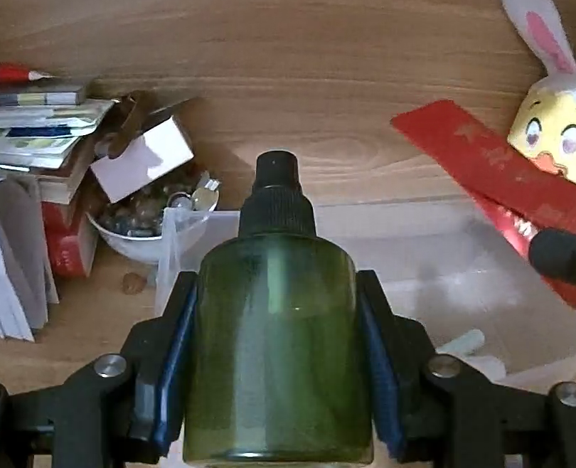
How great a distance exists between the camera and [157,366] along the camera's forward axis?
81mm

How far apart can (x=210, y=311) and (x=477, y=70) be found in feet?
1.312

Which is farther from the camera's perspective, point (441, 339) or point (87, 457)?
point (441, 339)

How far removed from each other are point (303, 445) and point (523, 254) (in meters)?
0.135

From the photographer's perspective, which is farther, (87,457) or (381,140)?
(381,140)

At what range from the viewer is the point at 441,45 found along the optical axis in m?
0.365

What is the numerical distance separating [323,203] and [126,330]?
0.782 feet

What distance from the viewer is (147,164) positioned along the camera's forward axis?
1.000ft

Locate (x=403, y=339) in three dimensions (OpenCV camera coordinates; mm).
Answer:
(25, 24, 92)

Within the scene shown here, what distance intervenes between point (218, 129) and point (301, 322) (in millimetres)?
317

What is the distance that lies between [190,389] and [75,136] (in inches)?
8.37

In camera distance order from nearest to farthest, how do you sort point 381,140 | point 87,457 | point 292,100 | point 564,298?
point 87,457 < point 564,298 < point 292,100 < point 381,140

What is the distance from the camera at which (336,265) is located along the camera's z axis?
10.3cm

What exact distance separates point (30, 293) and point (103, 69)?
0.191 meters

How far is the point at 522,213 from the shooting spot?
16.4 centimetres

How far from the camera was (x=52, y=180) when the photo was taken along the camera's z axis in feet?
0.869

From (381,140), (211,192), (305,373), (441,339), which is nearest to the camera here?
(305,373)

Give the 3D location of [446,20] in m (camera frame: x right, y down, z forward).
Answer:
(0.149, -0.192, 0.351)

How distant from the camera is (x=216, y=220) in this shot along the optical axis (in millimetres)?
298

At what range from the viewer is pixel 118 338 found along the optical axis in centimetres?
29.6

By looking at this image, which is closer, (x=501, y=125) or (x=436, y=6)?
(x=436, y=6)

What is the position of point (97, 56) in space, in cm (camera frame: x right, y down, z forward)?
(-15.9, -14.3, 31.6)

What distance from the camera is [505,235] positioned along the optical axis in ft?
0.563
